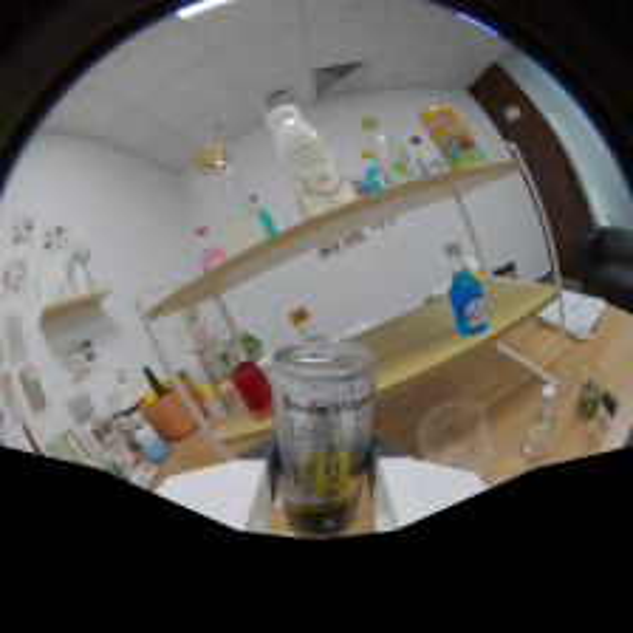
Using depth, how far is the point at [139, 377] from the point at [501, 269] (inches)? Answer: They're about 50.7 inches apart.
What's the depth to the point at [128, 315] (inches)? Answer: About 37.7 inches from the camera.
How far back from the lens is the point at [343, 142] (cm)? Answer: Looks like 176.8 centimetres.
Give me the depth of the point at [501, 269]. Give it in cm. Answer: Depth: 61.2 centimetres.
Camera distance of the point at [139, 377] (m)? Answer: Depth: 0.706 metres.
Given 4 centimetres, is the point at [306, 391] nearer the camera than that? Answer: No.
